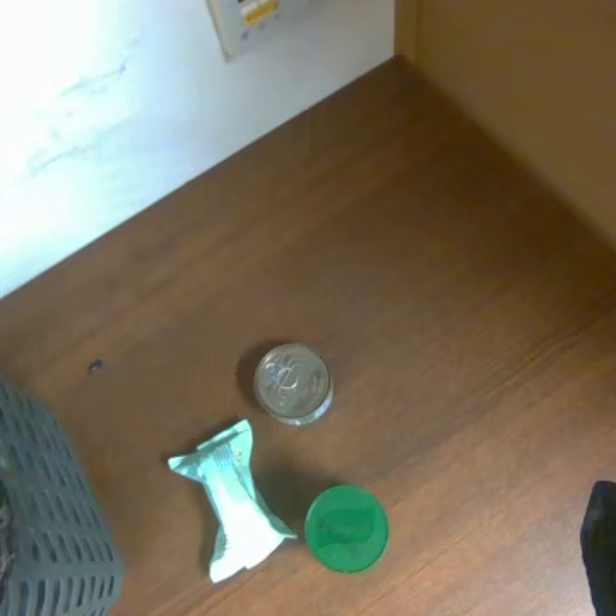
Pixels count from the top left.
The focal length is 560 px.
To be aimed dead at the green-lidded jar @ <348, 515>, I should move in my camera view down.
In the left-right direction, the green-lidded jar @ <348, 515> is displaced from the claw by 3.4 centimetres right.
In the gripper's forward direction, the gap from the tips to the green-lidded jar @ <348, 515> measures 25.7 centimetres.
